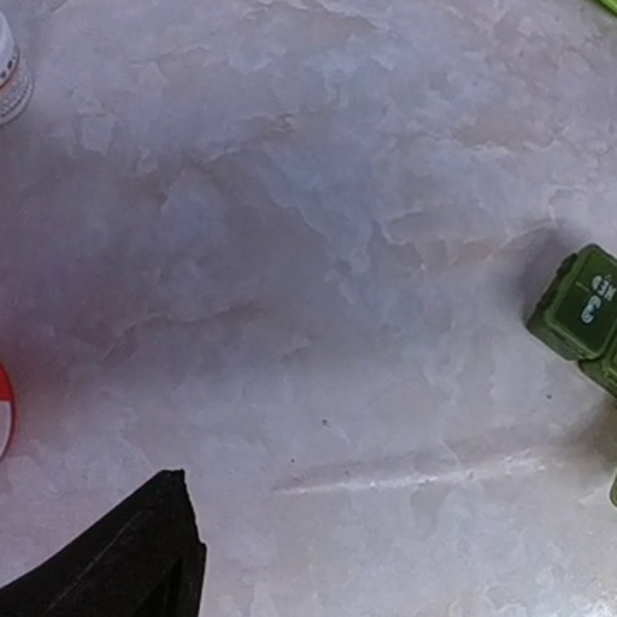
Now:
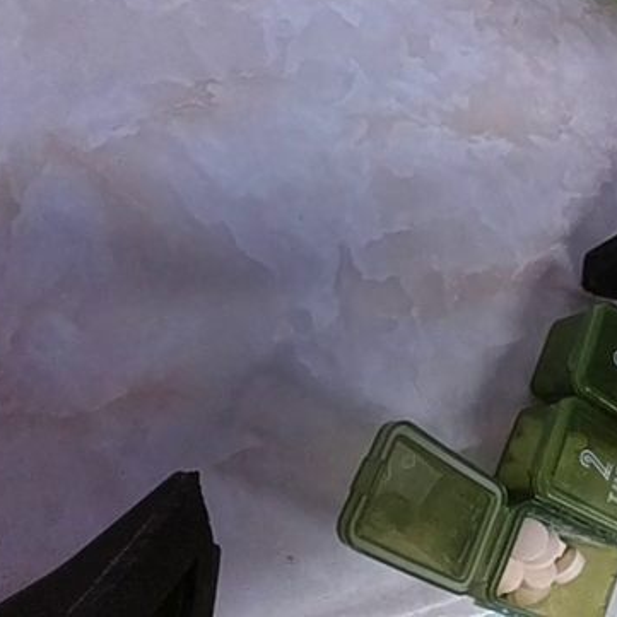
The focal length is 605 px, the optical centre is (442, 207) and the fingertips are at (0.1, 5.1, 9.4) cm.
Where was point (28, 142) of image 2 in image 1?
[170, 157]
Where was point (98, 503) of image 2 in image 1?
[206, 376]
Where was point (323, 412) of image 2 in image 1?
[355, 328]
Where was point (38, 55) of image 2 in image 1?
[174, 102]
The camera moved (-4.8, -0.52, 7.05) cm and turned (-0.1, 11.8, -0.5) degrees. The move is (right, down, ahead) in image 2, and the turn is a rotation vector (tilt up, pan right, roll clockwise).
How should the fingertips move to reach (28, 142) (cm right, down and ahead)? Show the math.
In image 1: (170, 157)
Lens distortion: too large to triangulate
Estimated depth ≈ 11.8 cm
Right of the camera ≈ -9.7 cm
Down from the camera ≈ -1.5 cm
From the fingertips = (right, down, depth) − fingertips = (-9.7, -1.5, 11.8) − (0.1, 5.1, 9.4) = (-9.8, -6.6, 2.4) cm
Is that point where the fingertips would close? no
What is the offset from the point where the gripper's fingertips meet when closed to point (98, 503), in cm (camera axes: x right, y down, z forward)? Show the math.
In image 1: (206, 376)
Lens distortion: too large to triangulate
Estimated depth ≈ 10.3 cm
Right of the camera ≈ -7.3 cm
Down from the camera ≈ 6.3 cm
From the fingertips = (right, down, depth) − fingertips = (-7.3, 6.3, 10.3) − (0.1, 5.1, 9.4) = (-7.4, 1.2, 0.9) cm
Is that point where the fingertips would close? no
